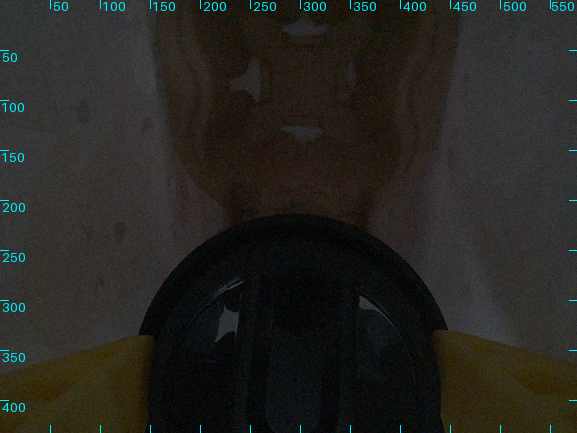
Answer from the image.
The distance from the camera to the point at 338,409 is 8.0 cm.
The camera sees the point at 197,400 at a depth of 8.4 cm.
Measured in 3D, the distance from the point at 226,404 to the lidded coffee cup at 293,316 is 2.5 cm.
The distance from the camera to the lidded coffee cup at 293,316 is 8.7 cm.
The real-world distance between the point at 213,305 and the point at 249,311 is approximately 1.0 cm.
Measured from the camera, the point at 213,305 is 8.9 cm away.
